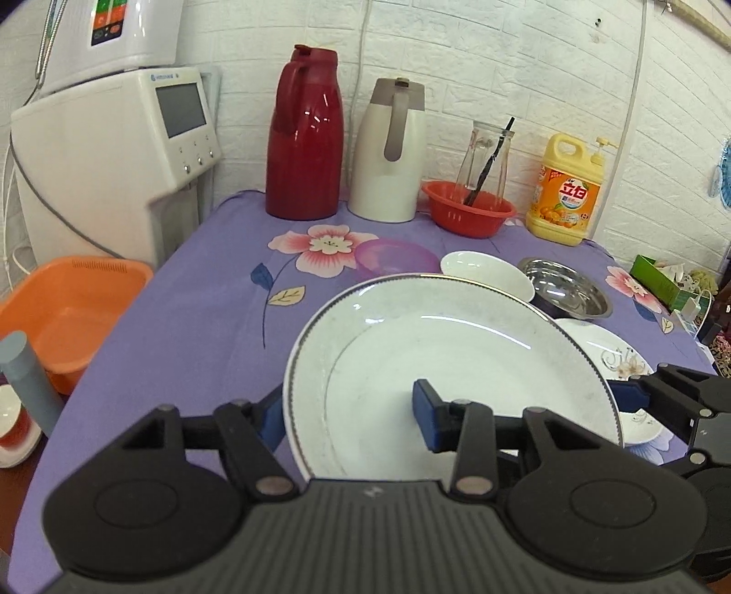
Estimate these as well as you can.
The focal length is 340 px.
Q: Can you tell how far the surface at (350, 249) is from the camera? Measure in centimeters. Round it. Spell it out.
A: forty-seven centimetres
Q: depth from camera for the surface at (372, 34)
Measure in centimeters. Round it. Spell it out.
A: fifty-one centimetres
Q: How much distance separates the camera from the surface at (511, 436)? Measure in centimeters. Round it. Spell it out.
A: nine centimetres
